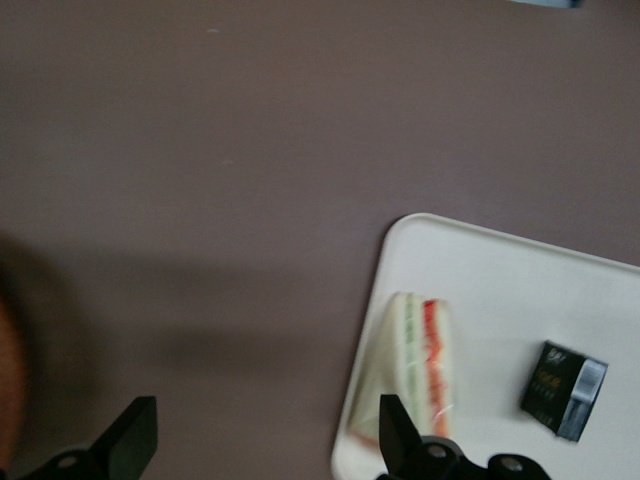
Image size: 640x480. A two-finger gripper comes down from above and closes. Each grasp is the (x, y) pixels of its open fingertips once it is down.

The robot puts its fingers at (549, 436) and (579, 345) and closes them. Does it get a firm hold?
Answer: Yes

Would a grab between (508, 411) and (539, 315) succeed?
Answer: No

